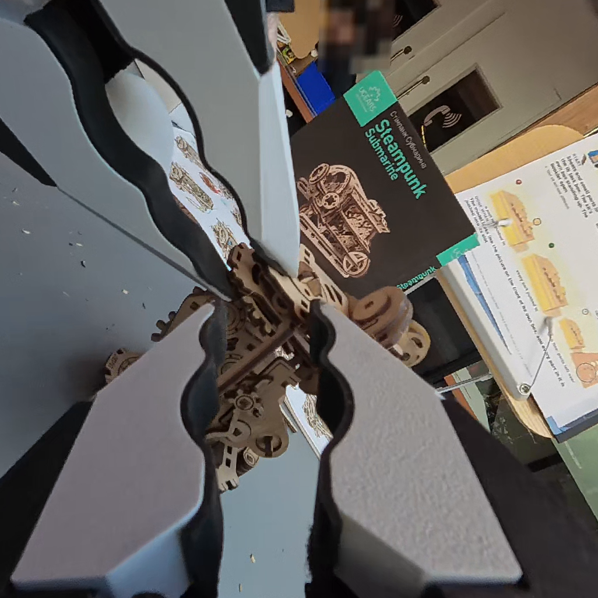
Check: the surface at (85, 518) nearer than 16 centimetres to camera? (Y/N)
Y.

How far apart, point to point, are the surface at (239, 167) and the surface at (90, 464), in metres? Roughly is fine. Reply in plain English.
Straight-line distance, the surface at (239, 167) to the surface at (90, 464): 0.08 metres.

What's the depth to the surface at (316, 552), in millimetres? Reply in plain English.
The surface at (316, 552) appears at a camera distance of 245 millimetres.

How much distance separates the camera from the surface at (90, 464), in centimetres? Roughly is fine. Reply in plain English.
The surface at (90, 464) appears at a camera distance of 8 centimetres.

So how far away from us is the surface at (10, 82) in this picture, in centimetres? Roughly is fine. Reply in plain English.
From the viewpoint of this photo, the surface at (10, 82) is 12 centimetres away.

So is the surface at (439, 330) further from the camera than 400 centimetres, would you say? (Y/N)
N.

